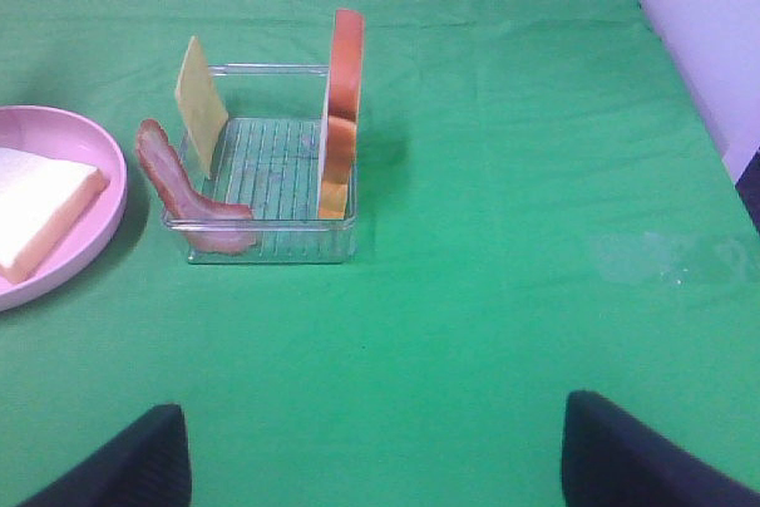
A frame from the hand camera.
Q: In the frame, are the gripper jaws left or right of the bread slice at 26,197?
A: right
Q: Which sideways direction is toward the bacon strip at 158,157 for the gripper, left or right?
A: left
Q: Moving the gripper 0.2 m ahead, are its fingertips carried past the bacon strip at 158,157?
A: nope
